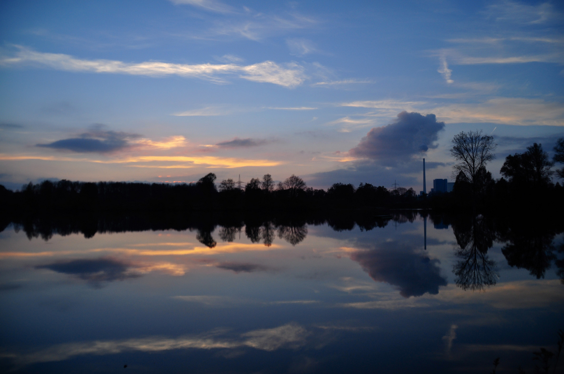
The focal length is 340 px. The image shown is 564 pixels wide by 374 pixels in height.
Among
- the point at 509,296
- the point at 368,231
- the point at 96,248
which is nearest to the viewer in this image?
the point at 509,296

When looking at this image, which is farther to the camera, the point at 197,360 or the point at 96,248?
the point at 96,248

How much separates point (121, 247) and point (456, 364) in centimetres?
1738

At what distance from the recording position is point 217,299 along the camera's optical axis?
8297 millimetres

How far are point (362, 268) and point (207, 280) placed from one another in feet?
16.7

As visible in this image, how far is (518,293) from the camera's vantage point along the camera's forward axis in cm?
855

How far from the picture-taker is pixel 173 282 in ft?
33.5

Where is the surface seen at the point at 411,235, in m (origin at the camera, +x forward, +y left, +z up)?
(23.09, -8.70, -3.25)

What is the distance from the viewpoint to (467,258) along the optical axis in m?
13.5

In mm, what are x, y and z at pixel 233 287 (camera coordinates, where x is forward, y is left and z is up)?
(9398, 1333, -2746)

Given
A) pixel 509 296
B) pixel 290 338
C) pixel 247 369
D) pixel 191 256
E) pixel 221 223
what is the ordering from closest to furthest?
pixel 247 369 < pixel 290 338 < pixel 509 296 < pixel 191 256 < pixel 221 223

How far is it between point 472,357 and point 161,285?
7786 mm

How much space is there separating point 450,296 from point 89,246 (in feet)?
59.4

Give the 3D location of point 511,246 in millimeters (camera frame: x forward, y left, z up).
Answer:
(16359, -10904, -2815)

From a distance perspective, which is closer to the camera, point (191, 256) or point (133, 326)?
point (133, 326)

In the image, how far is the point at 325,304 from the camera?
7.67 metres

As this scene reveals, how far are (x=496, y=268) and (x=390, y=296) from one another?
5560mm

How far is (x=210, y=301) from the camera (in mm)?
8148

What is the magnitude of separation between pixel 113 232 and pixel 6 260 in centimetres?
1339

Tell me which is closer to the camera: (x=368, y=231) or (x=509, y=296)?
(x=509, y=296)

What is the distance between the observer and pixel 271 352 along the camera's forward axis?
5293 mm

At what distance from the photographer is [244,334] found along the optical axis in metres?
6.04

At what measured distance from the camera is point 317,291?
345 inches
